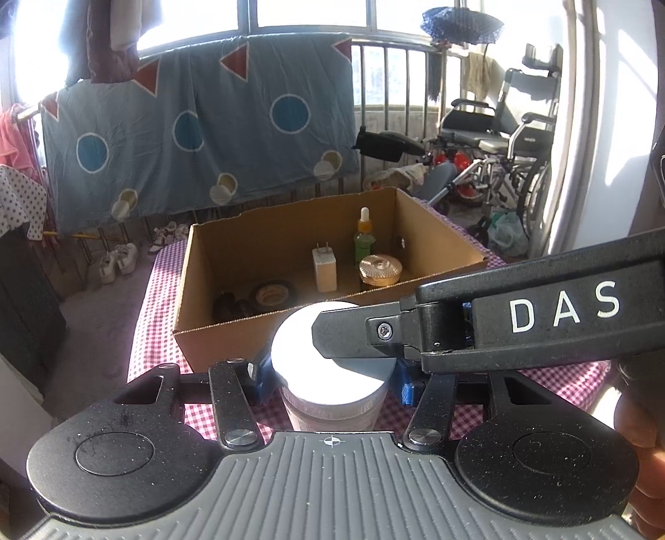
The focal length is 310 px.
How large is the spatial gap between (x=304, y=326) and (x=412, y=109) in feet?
5.899

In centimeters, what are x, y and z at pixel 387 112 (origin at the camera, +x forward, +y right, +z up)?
(154.2, 29.8, 89.0)

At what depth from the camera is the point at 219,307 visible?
1.234ft

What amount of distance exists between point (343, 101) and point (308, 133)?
0.796 feet

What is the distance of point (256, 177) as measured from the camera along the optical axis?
1464 millimetres

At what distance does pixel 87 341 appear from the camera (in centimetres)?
90.2

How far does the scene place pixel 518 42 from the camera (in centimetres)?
113.2

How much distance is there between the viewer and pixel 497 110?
4.340 feet

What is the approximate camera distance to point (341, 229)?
1.426 feet

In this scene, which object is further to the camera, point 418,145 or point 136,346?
point 418,145

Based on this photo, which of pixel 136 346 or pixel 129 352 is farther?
pixel 129 352

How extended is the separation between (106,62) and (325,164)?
1.156 m

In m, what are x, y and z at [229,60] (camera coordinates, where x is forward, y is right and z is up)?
(1.110, -0.470, 0.962)

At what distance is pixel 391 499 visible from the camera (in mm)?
44

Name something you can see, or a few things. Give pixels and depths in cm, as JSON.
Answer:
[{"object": "white-lidded jar", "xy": [332, 374], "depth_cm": 10.7}, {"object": "green dropper bottle", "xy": [365, 241], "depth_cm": 41.7}, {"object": "white plug adapter", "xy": [324, 268], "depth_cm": 38.8}, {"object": "wheelchair", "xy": [511, 142], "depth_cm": 97.8}, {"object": "open cardboard box", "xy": [232, 349], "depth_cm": 23.8}, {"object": "gold-lidded jar", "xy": [381, 270], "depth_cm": 37.6}]

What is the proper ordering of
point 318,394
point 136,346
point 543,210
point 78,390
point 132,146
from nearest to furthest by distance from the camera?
point 318,394, point 136,346, point 78,390, point 543,210, point 132,146

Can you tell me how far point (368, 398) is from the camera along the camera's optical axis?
0.104m

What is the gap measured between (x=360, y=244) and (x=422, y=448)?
0.369 m
